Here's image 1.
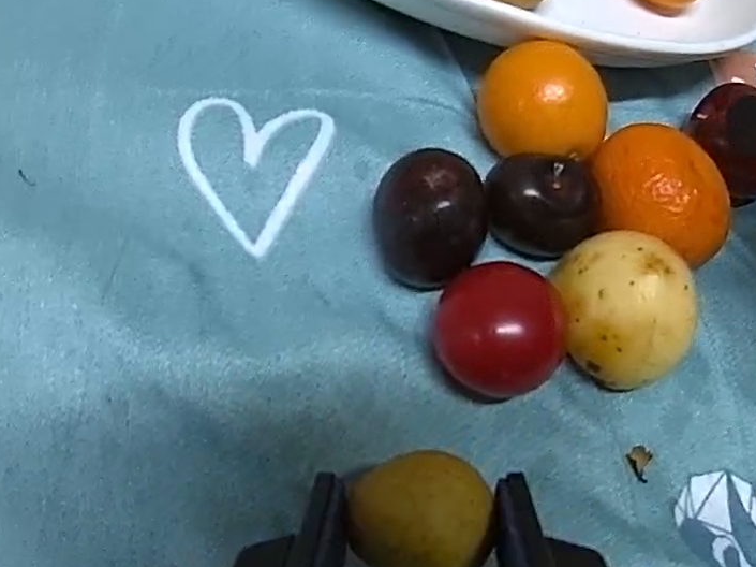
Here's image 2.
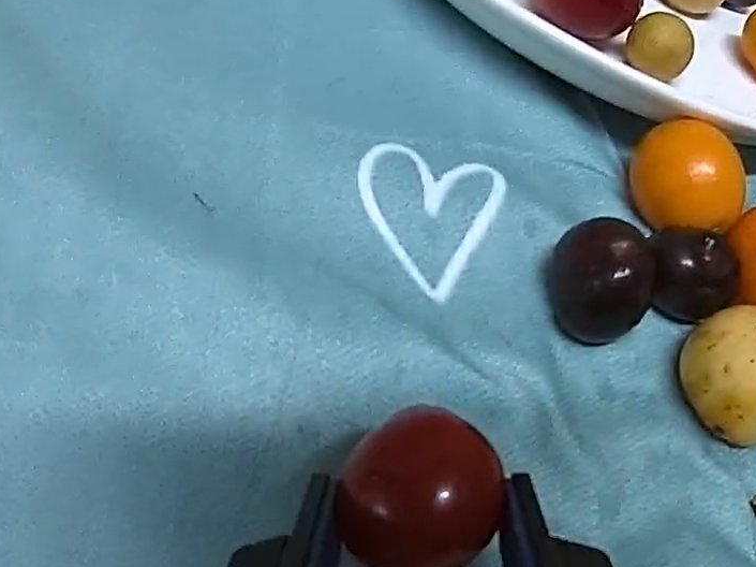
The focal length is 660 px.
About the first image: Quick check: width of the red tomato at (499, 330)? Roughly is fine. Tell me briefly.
About 3 cm.
